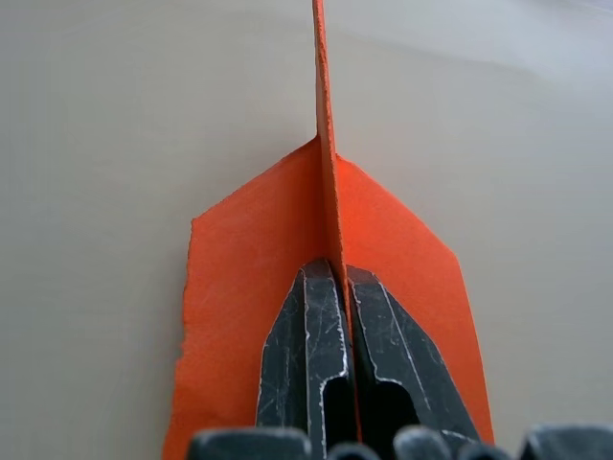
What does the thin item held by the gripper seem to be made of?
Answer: It seems to be made of stiff paper or thin card.
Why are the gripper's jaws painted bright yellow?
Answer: The gripper's jaws aren't yellow; they are black or dark grey with pale worn edges.
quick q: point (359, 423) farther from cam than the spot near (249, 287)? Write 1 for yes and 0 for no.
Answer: 0
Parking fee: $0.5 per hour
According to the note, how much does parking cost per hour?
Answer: Parking costs $0.5 per hour.
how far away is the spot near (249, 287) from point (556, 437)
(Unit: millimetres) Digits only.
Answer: 83
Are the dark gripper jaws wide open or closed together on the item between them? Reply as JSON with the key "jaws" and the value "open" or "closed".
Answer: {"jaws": "closed"}
